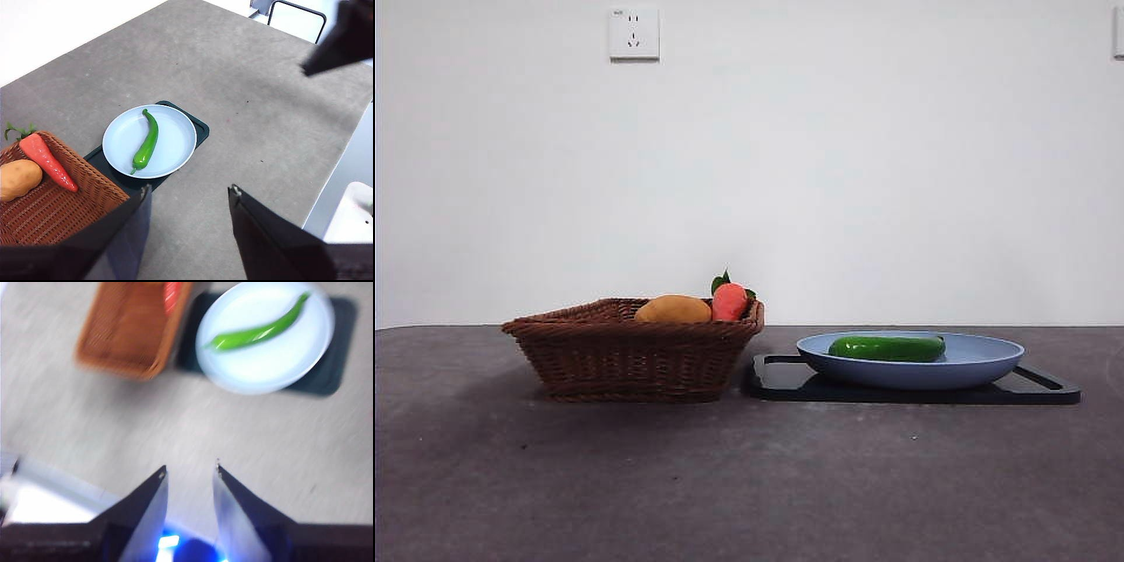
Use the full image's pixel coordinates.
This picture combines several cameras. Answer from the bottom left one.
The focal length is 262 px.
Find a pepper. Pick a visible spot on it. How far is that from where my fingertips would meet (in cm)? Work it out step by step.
Where the fingertips would meet: pixel (193, 484), depth ≈ 12.3 cm
Pepper: pixel (258, 331), depth ≈ 40.7 cm
Forward = object depth - fingertip depth = 40.7 - 12.3 = 28.4 cm
Right of the fingertips ≈ 10.4 cm
Down from the fingertips ≈ -16.8 cm
Total distance = √(forward² + right² + down²) = √(28.4² + 10.4² + (-16.8)²) = 34.6 cm
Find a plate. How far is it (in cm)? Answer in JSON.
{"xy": [262, 367], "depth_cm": 42.1}
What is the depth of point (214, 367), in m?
0.434
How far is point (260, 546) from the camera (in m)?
0.071
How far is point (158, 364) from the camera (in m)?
0.423
